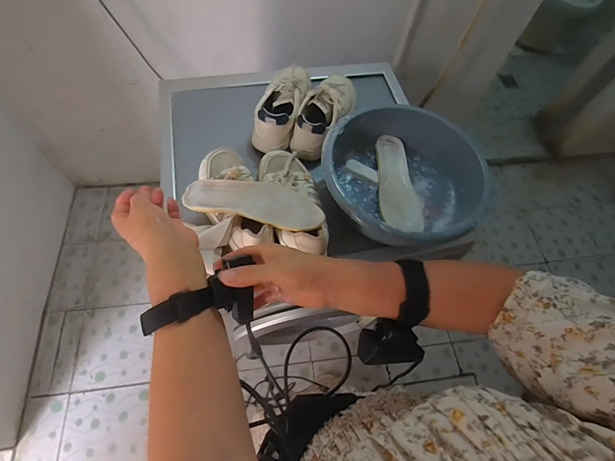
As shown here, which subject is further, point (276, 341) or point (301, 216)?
point (276, 341)

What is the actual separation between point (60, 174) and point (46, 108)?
1.141 ft

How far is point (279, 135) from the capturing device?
2.174 feet

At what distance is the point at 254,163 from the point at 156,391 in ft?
1.65

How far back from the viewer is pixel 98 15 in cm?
88.6

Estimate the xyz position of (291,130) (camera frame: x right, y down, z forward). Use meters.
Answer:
(-0.034, -0.217, 0.685)

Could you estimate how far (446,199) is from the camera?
25.67 inches

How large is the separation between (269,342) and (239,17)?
1.02 m

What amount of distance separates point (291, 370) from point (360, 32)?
1.30 metres

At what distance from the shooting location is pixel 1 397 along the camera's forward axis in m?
1.07

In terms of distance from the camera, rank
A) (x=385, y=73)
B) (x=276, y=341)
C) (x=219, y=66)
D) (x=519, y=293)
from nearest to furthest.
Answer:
1. (x=519, y=293)
2. (x=385, y=73)
3. (x=276, y=341)
4. (x=219, y=66)

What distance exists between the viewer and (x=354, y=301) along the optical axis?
0.34 meters

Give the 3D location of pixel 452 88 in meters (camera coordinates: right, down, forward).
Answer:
(0.676, -0.663, 1.478)

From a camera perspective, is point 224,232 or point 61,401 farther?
point 61,401

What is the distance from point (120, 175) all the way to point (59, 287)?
548mm

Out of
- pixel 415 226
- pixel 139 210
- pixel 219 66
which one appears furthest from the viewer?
pixel 219 66

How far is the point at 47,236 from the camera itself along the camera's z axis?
1.32m

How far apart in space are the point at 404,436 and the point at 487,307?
153 millimetres

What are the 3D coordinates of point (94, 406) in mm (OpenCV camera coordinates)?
(-771, 638, 1174)

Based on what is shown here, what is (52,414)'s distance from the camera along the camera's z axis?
1141 mm

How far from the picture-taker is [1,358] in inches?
42.94

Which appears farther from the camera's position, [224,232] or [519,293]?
[224,232]

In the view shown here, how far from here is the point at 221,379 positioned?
0.30m
